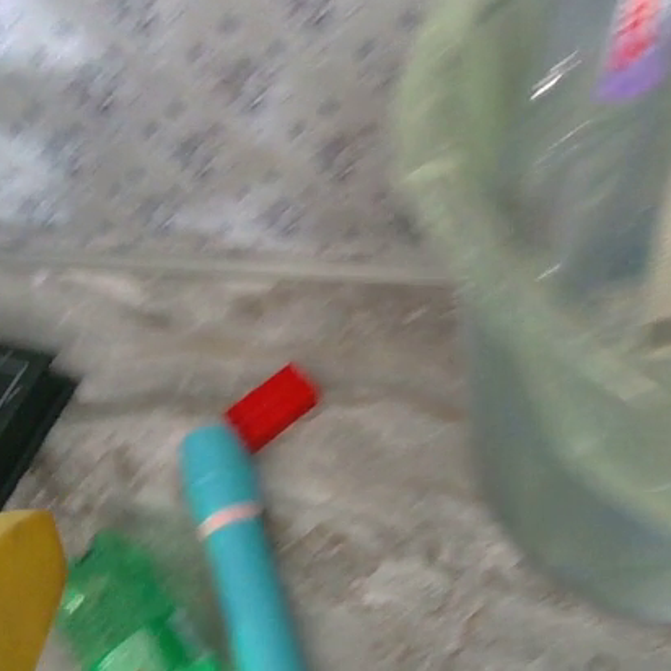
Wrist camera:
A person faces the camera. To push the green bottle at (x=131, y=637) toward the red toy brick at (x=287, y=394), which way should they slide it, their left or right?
Left.
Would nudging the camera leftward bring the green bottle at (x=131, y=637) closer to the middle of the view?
Yes.
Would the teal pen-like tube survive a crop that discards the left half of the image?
No.
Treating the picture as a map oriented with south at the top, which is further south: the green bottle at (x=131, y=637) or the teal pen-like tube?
The teal pen-like tube.
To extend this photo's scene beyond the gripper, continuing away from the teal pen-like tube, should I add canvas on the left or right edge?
Right.
